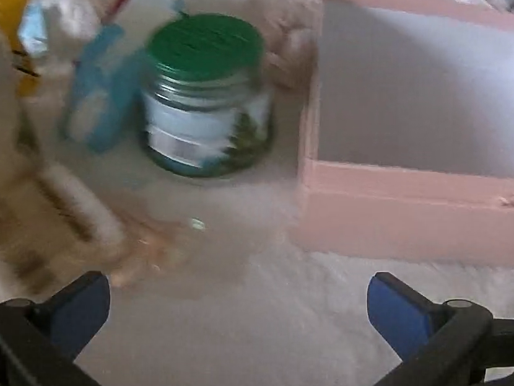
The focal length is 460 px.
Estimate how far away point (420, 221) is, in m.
0.215
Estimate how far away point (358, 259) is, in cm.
24.0
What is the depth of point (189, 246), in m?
0.240
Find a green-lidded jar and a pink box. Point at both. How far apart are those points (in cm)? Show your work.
Green-lidded jar: pixel (207, 97), depth ≈ 23.1 cm
Pink box: pixel (454, 137), depth ≈ 31.0 cm
Gap in the image plane ≈ 17.4 cm
Depth gap = 31.0 − 23.1 = 7.9 cm
Total distance = √(gap in the image plane² + depth gap²) = √(17.4² + 7.9²) = 19.1 cm
